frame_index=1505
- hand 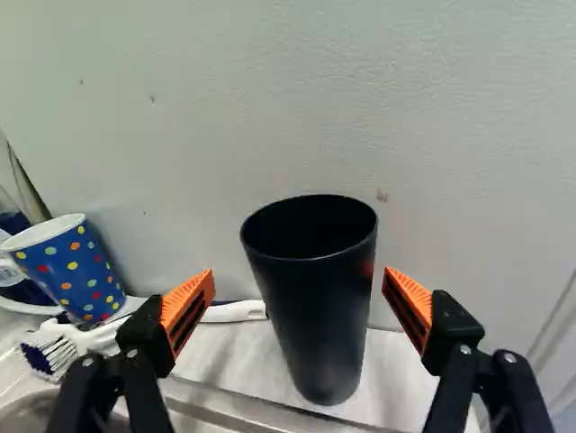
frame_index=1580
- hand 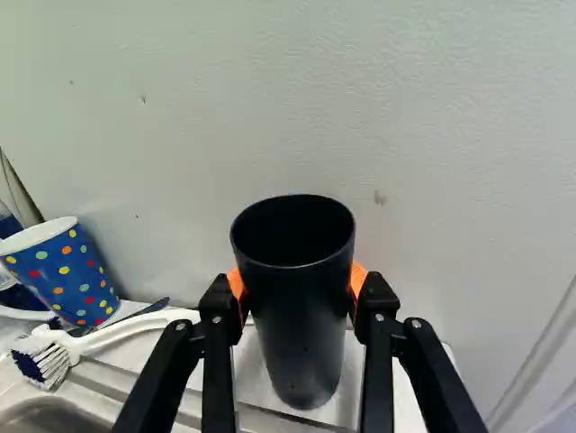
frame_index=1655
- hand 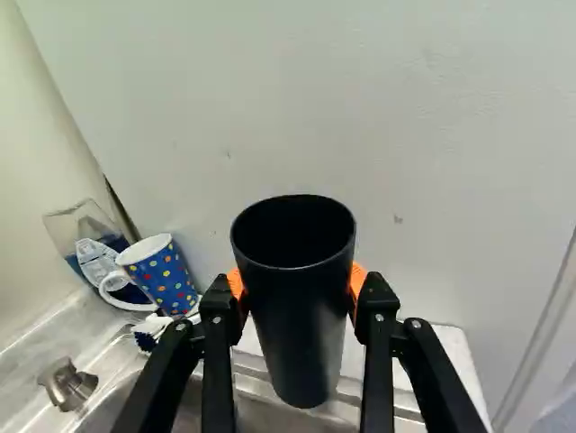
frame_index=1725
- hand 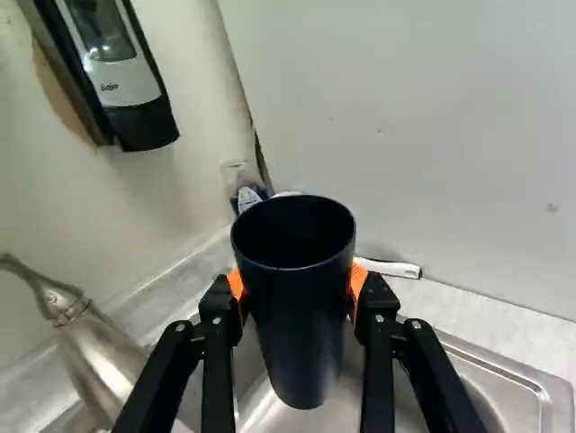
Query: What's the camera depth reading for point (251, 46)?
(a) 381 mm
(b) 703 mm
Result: a
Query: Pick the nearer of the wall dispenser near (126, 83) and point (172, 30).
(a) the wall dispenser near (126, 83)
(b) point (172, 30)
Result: a
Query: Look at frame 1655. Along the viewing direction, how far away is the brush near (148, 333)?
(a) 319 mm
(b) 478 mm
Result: a
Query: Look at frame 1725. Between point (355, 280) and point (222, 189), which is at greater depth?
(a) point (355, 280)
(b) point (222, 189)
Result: b
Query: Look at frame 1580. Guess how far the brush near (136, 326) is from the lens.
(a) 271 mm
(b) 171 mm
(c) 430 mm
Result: a
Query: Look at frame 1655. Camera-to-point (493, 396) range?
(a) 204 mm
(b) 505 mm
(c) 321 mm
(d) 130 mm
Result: c
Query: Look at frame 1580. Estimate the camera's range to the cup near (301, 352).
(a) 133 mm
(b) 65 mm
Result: a
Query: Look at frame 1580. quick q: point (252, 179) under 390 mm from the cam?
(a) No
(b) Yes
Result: b
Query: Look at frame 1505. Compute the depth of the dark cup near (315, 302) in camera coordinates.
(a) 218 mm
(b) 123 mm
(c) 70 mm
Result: b
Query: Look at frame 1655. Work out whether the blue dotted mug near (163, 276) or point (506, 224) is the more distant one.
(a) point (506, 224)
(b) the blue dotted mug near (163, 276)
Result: b
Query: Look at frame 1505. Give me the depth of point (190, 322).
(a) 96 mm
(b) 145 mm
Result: b
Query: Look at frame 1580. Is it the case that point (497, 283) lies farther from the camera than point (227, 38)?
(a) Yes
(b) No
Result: a
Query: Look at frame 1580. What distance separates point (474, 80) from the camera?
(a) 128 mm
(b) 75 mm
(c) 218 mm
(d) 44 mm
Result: a
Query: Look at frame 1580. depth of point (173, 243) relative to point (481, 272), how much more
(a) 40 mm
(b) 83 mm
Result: b
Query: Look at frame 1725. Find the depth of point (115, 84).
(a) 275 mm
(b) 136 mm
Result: a
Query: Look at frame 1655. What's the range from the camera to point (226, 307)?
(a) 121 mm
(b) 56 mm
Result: a
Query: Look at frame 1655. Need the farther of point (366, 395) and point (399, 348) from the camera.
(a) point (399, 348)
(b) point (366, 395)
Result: a
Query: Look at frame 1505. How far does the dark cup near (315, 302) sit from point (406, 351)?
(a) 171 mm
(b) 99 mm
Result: a
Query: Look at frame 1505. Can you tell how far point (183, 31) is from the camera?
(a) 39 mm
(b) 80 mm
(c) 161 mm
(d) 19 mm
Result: c
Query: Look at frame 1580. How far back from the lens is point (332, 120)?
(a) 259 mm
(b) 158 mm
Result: b
